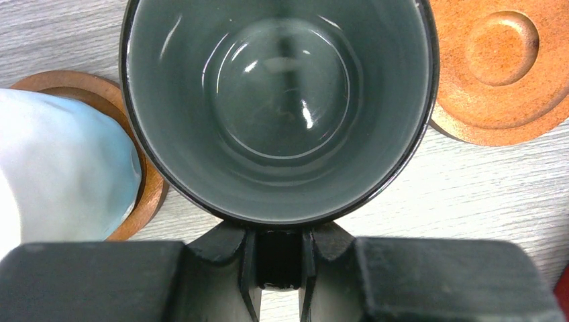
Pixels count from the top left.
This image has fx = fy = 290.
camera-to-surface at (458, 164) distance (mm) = 180
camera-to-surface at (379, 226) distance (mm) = 187
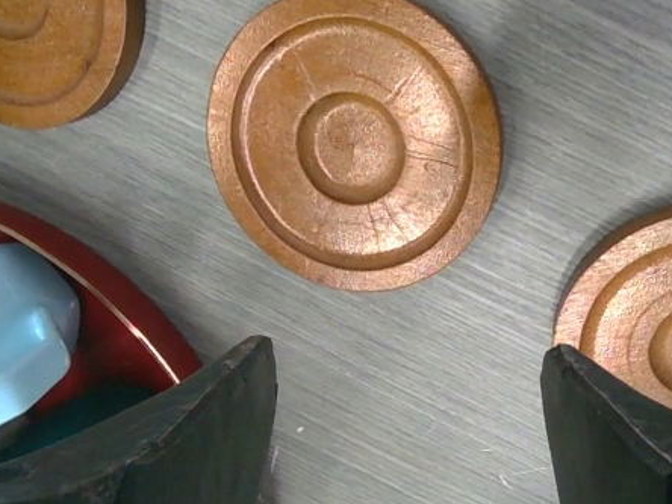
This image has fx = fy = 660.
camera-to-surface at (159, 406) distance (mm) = 104
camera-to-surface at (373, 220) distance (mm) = 244
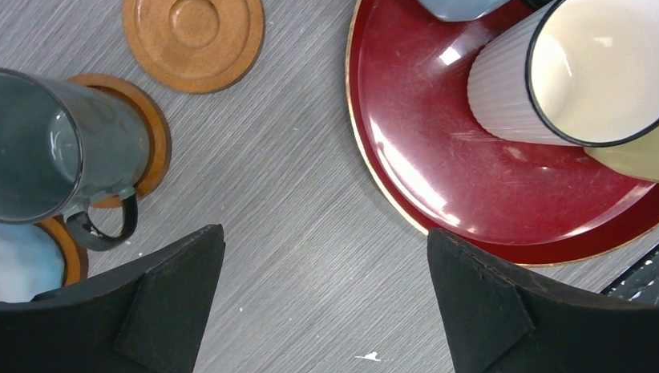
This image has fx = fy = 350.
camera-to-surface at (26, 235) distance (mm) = 271
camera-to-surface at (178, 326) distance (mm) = 105
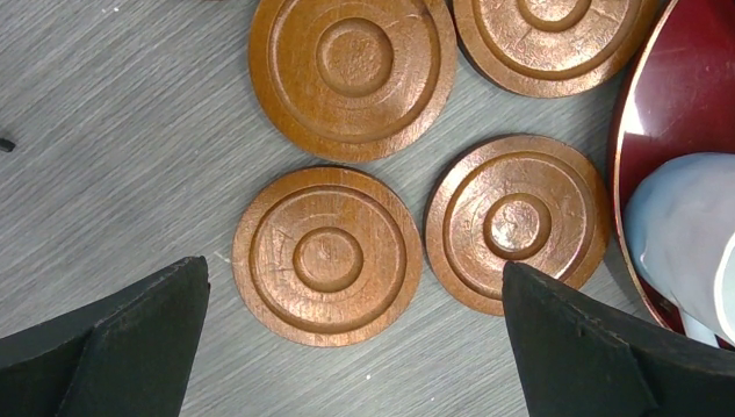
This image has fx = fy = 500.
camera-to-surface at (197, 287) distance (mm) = 140
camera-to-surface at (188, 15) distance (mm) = 261
